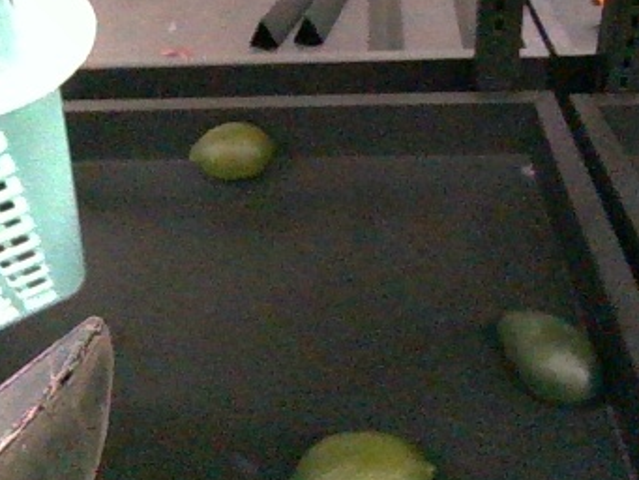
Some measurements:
Measured from the camera, point 267,465 is 57 centimetres away.
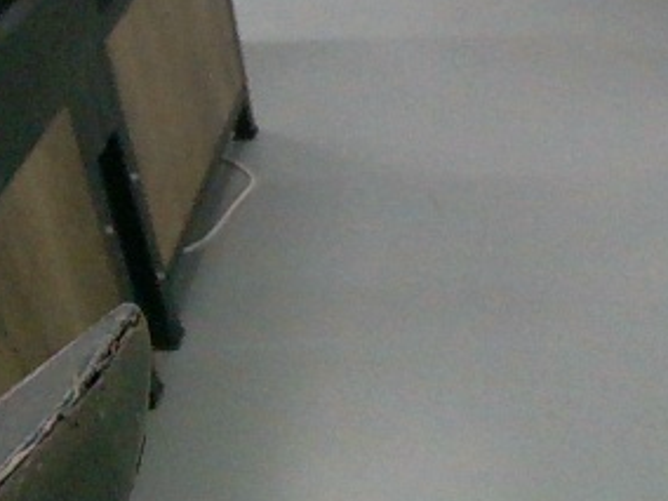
Measured from the camera, point 57,450 is 9 centimetres away.
